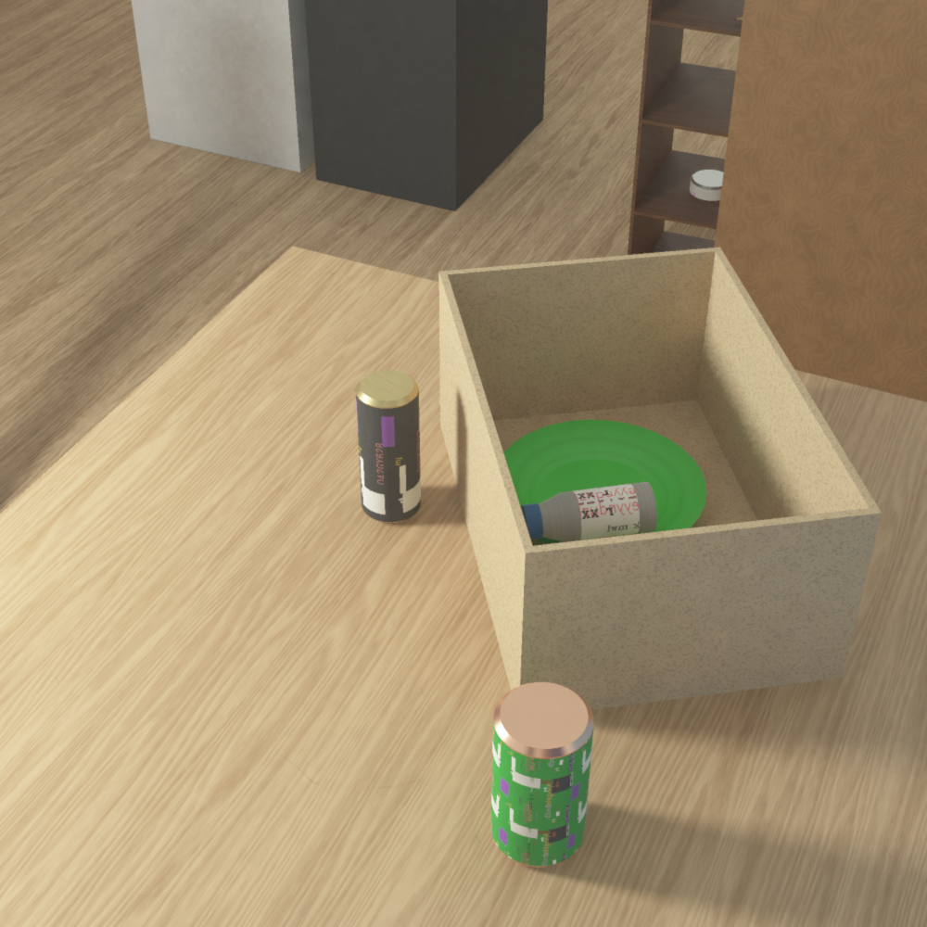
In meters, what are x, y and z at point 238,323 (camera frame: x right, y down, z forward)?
(-0.237, -0.147, 1.556)

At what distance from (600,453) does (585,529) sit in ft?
0.487

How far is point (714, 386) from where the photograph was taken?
1.387m

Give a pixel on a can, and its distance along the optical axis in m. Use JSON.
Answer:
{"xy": [540, 773], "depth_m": 0.954}

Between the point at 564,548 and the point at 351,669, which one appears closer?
the point at 564,548

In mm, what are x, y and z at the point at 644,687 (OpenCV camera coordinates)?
(138, 171, 1128)

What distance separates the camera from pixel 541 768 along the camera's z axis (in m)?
0.951

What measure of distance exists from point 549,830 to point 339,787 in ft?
0.557

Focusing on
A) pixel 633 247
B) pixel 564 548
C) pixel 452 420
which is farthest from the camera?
pixel 633 247

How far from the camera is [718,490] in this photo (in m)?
1.337

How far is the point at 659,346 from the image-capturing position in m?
1.398

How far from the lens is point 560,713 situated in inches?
38.15

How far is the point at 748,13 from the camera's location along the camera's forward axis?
2.389 metres

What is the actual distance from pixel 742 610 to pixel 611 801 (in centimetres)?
17.1

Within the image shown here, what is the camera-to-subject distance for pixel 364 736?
3.649ft

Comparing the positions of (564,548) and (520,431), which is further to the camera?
(520,431)

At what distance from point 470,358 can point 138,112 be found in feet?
9.661

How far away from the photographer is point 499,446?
111.5cm
